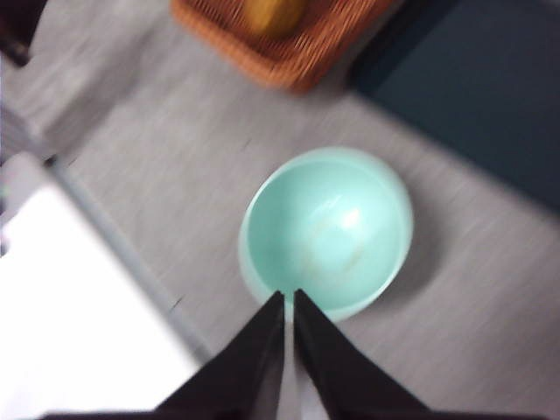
What's the 3D distance the point at (479,208) to the point at (167,35)? Give it in meters. Tell me briefly.
The distance of the point at (479,208) from the point at (167,35) is about 0.400 m.

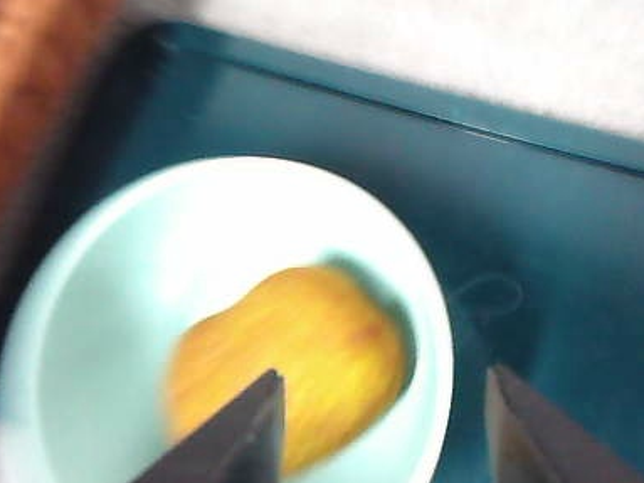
What's the 3D distance the point at (167,36) to the point at (631,446)? Give it in meters. Tell me briefly.
The distance of the point at (167,36) from the point at (631,446) is about 0.222 m.

